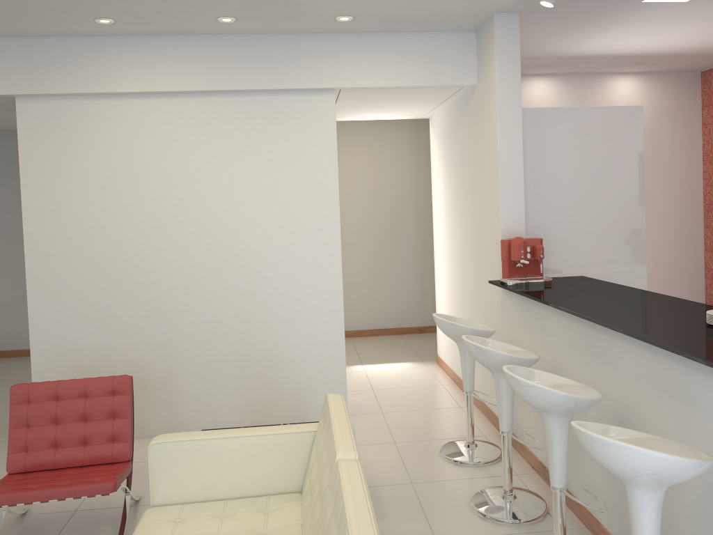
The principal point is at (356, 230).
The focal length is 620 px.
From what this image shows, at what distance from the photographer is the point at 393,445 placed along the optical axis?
4.63 meters

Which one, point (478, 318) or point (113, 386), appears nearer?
point (113, 386)

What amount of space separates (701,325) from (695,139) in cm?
509

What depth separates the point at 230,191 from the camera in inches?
196

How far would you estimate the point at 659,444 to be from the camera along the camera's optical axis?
2.23 meters

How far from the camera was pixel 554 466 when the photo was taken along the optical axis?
2855 mm

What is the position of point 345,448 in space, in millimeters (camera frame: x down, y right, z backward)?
(790, -39, -2235)

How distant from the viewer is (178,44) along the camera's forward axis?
4811 millimetres

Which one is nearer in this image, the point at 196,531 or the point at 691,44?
the point at 196,531

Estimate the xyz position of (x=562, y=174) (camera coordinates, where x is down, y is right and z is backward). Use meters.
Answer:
(-0.44, 1.62, -4.83)

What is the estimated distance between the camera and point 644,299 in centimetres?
348

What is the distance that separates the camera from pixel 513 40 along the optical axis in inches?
180

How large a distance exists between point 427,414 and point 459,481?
4.26 feet

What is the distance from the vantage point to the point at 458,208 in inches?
229

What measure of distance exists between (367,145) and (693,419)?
6.50 meters

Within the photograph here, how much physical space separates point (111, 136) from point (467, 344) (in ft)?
10.6

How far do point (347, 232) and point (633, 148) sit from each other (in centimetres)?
437

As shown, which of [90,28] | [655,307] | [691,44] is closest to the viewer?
[655,307]

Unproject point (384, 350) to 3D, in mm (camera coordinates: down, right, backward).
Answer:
(1496, 344, -7708)

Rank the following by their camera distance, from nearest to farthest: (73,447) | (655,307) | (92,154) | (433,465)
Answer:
(655,307), (73,447), (433,465), (92,154)

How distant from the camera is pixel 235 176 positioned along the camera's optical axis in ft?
16.3

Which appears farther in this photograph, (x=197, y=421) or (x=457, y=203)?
(x=457, y=203)

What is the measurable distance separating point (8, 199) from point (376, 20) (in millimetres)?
5960
